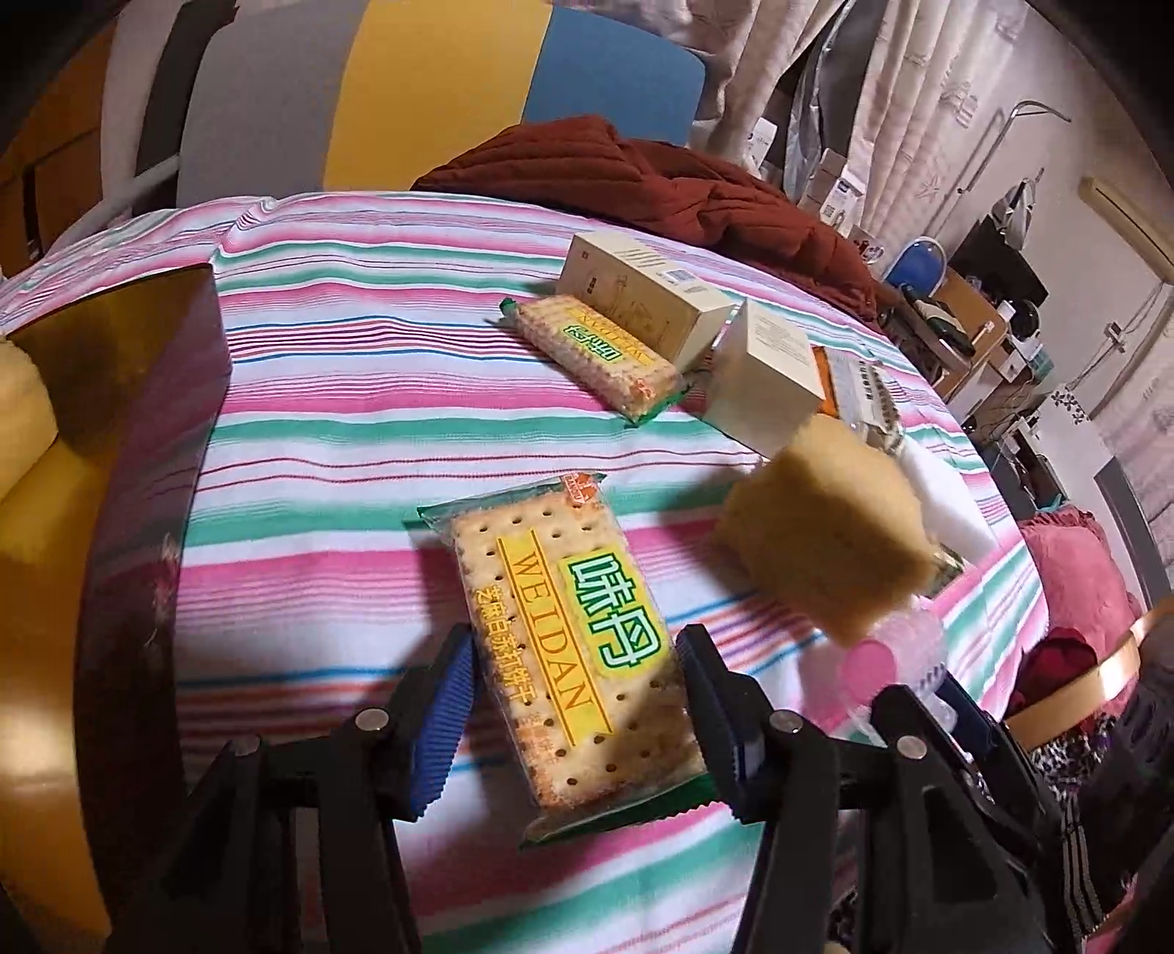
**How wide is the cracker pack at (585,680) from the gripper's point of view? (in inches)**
About 1.9 inches.

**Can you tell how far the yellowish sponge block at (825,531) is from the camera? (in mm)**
About 138 millimeters.

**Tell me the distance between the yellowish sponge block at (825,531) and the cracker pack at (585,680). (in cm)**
About 9.7 centimeters.

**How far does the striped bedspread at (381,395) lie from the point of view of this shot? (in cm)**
About 17.6 centimeters.

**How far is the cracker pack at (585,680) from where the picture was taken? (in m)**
About 0.103 meters.

